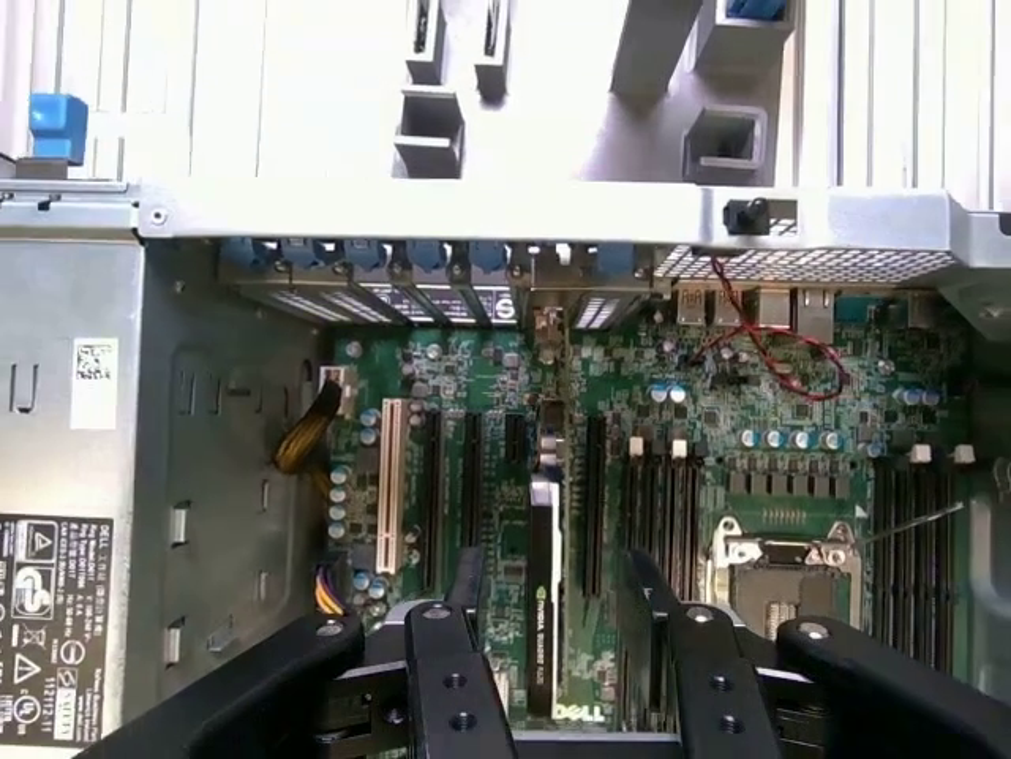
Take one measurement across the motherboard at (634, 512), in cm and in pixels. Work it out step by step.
Physical size: about 31.3 cm
Edge pixels: (330, 545), (957, 478)
Size in pixels = sqrt((957 - 330)^2 + (545 - 478)^2) = 631 px
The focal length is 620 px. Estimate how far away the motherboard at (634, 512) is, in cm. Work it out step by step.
Distance = focal length * physical size / size in pixels = 620 * 31.3 / 631 = 30.8 cm
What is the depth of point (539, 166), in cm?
33.7
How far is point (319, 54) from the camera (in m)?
0.35
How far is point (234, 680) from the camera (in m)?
0.09
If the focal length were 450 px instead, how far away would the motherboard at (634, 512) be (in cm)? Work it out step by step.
Distance = focal length * physical size / size in pixels = 450 * 31.3 / 631 = 22.3 cm
